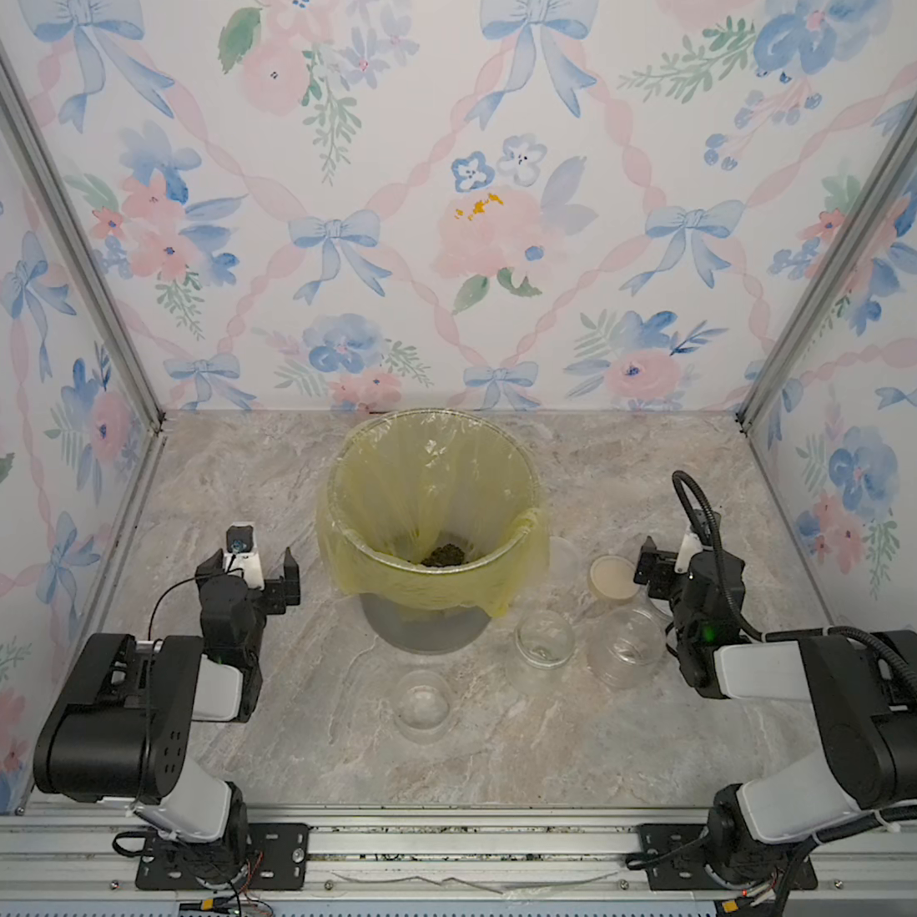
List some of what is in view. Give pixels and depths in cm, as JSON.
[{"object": "glass jar with tea leaves", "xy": [545, 639], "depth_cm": 93.3}, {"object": "yellow plastic bin liner", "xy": [456, 494], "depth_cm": 89.6}, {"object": "aluminium base rail frame", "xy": [295, 883], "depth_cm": 74.0}, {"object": "grey mesh trash bin", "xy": [425, 630], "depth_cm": 95.1}]
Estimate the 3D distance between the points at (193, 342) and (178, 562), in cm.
40.3
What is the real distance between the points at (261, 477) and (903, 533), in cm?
101.7
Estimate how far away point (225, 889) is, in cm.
72.8
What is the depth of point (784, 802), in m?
0.59
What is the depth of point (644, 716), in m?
0.87
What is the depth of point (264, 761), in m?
0.83
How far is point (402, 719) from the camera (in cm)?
87.3
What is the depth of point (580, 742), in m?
0.85
